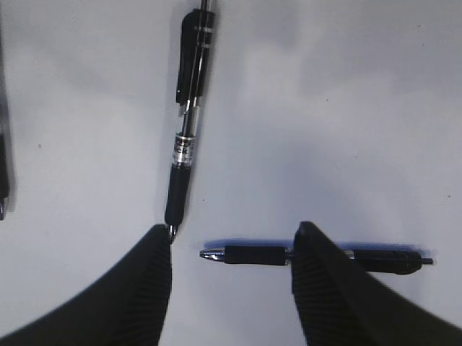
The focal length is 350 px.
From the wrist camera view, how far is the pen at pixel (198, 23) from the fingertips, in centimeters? Around 10.9 cm.
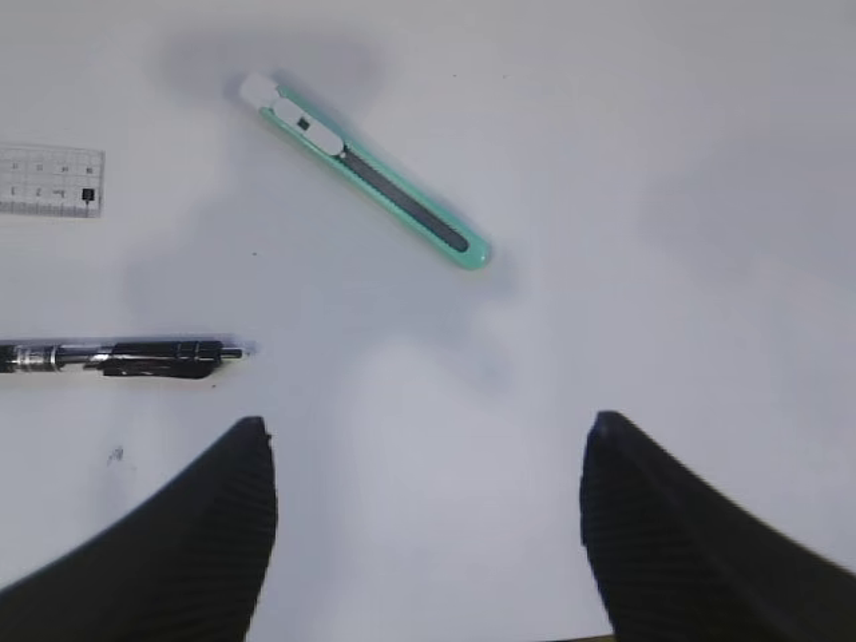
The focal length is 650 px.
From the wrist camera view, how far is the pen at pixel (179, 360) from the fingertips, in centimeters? Around 18.5 cm.
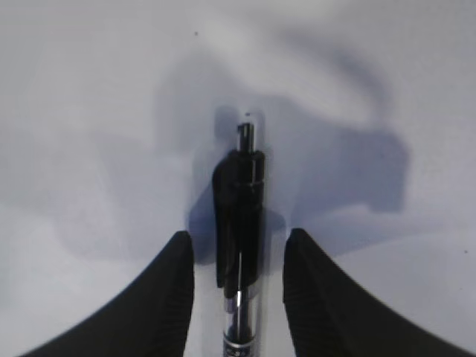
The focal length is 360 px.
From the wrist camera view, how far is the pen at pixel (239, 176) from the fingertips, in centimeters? Around 2.6 cm.
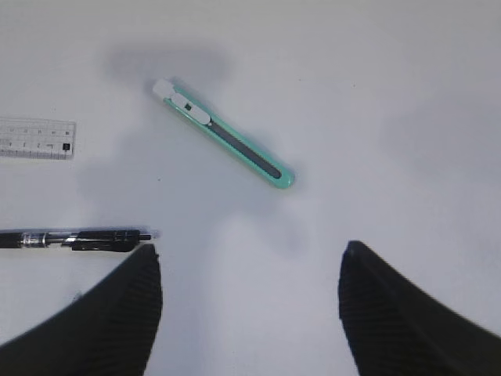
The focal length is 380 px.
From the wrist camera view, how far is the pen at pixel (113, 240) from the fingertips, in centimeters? Around 18.8 cm.
